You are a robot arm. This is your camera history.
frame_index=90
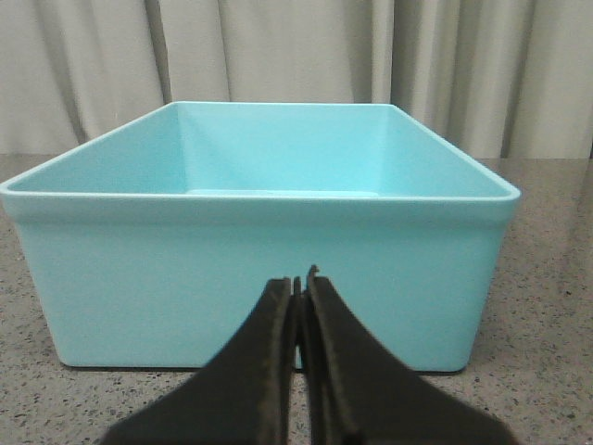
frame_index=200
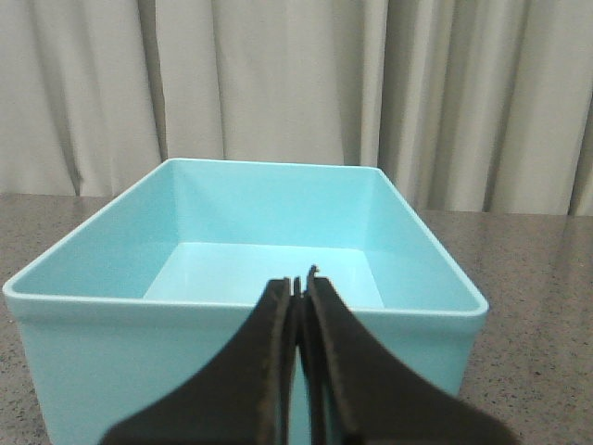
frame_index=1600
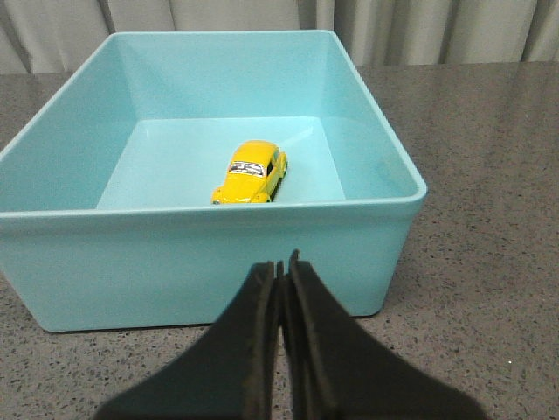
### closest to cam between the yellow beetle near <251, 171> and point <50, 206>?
Point <50, 206>.

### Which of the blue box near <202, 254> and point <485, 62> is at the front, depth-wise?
The blue box near <202, 254>.

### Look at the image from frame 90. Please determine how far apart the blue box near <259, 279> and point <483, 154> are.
0.587 m.

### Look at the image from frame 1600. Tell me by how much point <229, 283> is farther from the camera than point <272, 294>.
0.143 m.

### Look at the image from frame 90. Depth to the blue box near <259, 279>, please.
0.215 m.

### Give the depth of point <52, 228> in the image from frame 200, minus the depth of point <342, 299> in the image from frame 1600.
0.309 m.

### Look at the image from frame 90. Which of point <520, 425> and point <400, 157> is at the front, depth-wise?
Point <520, 425>.

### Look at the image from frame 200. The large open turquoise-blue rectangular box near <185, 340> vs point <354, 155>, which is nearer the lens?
The large open turquoise-blue rectangular box near <185, 340>.

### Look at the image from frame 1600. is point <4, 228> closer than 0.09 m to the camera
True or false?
False.

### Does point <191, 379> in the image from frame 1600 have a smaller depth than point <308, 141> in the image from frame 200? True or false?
True.

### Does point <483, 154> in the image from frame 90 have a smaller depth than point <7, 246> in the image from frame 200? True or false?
False.

